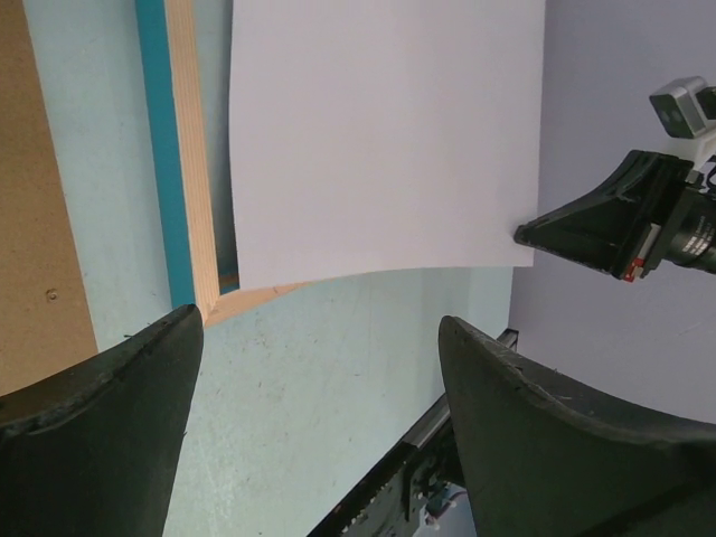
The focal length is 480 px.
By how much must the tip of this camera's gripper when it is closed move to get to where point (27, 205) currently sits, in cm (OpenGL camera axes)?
(-11.3, 4.2, -2.4)

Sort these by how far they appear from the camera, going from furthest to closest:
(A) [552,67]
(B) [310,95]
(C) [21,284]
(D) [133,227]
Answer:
1. (A) [552,67]
2. (B) [310,95]
3. (D) [133,227]
4. (C) [21,284]

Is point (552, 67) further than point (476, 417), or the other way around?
point (552, 67)

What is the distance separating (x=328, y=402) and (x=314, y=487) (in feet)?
0.234

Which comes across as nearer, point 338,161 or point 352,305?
point 338,161

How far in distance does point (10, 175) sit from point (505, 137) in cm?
37.7

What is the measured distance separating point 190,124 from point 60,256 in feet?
0.261

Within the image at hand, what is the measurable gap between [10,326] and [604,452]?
0.198 metres

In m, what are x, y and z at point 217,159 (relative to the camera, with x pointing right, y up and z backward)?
(-0.075, 0.058, -0.250)

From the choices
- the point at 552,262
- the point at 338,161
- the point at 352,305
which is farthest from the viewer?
the point at 552,262

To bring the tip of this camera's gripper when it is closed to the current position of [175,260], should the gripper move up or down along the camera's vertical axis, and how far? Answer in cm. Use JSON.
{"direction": "up", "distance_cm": 2.2}

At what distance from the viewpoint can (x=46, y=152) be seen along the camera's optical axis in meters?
0.175

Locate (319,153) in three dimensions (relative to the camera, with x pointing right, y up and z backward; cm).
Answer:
(-2.6, 7.6, -31.7)

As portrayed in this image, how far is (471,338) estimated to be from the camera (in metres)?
0.119

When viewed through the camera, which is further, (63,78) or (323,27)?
(323,27)

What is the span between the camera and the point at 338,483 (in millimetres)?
417

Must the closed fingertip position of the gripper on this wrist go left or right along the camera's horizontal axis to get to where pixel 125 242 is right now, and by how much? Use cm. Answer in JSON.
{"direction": "left", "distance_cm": 9.4}

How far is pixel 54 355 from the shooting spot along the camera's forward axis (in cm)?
18.9

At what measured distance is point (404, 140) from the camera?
38.1 centimetres

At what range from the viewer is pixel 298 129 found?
0.983 feet

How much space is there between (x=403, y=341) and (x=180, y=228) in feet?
0.997

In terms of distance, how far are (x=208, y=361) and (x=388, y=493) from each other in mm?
315

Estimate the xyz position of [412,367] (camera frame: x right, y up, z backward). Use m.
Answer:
(0.056, -0.104, -0.509)

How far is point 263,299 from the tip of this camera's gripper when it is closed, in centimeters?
12.8

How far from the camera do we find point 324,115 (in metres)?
0.317

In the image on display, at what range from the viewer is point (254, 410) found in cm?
30.8

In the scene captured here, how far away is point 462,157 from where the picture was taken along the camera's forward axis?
16.20 inches
